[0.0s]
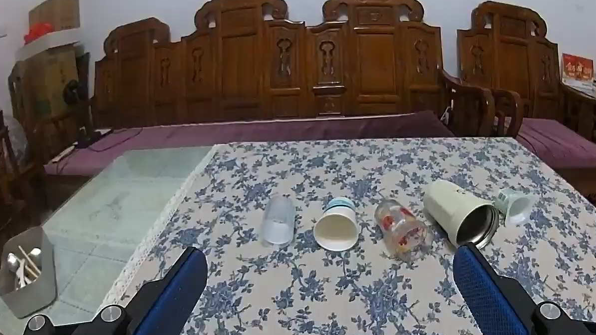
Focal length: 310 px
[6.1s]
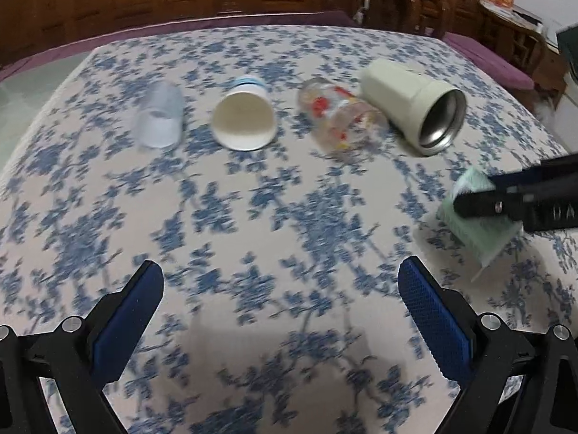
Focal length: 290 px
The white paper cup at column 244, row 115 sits 0.299 m from the camera.
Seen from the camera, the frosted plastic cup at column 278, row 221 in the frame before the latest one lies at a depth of 0.497 m.
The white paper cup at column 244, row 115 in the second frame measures 0.070 m across.
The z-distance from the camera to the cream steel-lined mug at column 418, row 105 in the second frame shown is 0.287 m.
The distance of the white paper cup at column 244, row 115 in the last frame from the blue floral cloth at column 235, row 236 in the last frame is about 0.129 m.
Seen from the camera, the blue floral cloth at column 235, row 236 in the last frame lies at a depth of 0.243 m.
